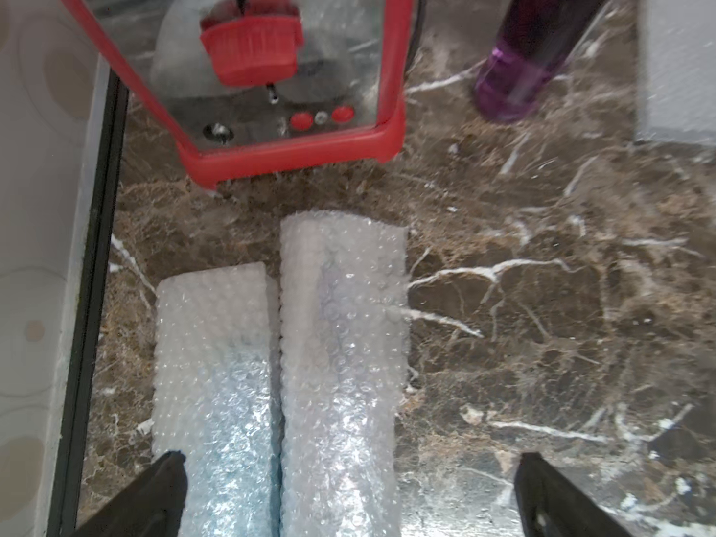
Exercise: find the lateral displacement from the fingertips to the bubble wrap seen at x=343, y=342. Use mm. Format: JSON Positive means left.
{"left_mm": 4}
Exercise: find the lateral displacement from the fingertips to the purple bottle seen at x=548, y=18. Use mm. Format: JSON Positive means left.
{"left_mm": -115}
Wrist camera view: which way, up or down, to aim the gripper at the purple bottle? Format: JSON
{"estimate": "up"}
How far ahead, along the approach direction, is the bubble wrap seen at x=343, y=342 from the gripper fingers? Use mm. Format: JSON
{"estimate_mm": 92}
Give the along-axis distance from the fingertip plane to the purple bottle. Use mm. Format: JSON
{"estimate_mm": 173}
